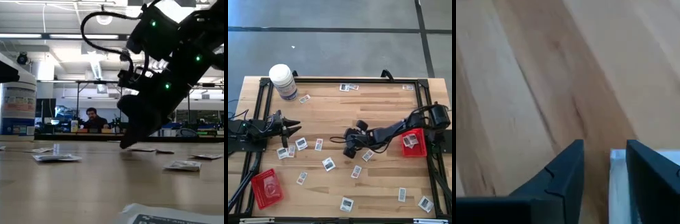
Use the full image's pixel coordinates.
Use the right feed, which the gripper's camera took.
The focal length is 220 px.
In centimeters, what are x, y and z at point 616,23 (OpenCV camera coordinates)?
(3.3, -5.9, 14.6)

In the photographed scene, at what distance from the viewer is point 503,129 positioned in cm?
11.7

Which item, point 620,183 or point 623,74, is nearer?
point 620,183

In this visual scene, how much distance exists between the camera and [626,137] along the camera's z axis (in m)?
0.119

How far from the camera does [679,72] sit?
135mm

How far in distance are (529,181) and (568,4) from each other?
12.4cm

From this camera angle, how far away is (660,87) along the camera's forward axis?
131mm

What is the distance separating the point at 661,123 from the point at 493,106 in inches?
3.68

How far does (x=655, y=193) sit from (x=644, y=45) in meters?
0.102

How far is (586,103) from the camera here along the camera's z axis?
0.124m

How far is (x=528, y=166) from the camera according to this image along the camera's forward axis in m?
0.111

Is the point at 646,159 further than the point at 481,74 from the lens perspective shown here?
No

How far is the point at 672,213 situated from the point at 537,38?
0.386 feet

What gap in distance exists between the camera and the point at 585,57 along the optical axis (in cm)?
13.5

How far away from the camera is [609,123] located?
12.1 cm

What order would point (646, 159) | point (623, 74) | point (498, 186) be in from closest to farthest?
point (646, 159)
point (498, 186)
point (623, 74)

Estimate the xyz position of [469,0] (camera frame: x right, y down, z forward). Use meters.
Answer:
(-0.062, -0.071, 0.145)
